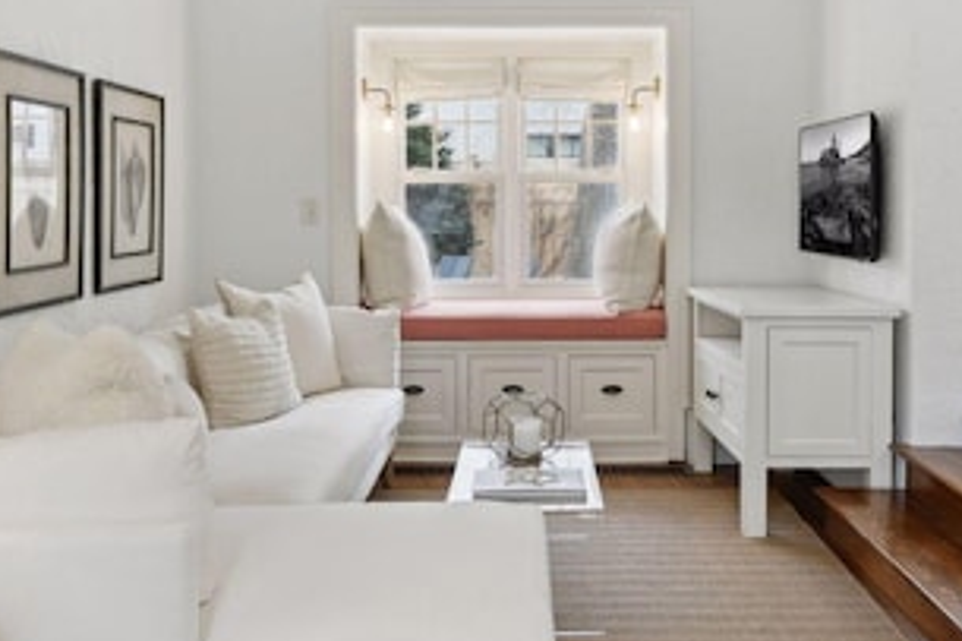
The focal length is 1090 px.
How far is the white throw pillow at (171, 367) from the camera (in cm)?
362.2
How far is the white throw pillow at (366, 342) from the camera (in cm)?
455.1
